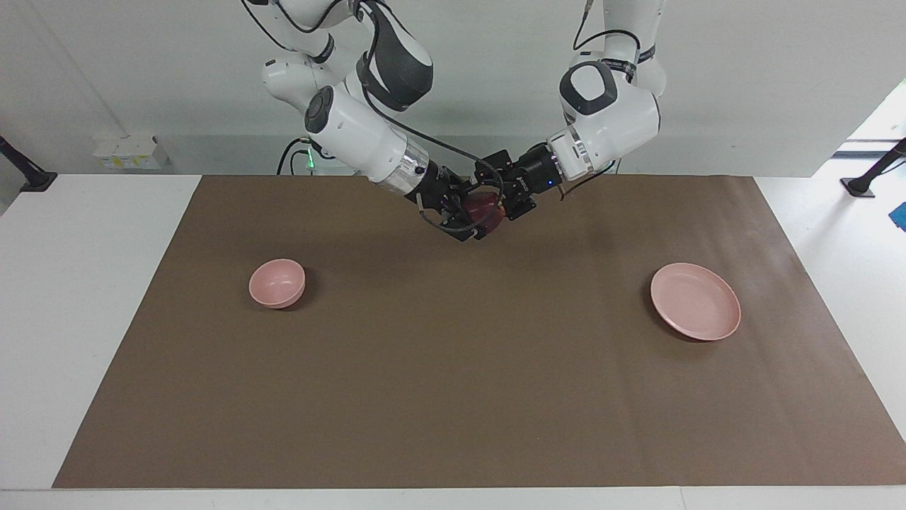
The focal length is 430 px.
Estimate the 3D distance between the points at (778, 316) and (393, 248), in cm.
91.3
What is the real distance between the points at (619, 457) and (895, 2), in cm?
187.6
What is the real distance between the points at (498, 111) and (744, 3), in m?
0.914
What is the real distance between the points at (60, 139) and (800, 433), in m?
2.709
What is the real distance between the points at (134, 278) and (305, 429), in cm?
58.0
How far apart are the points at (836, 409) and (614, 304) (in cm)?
46.3
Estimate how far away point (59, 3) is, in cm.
143.7
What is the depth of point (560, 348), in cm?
93.8
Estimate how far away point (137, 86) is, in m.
1.693
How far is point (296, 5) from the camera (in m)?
0.698
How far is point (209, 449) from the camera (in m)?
0.809
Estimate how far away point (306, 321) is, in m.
0.965
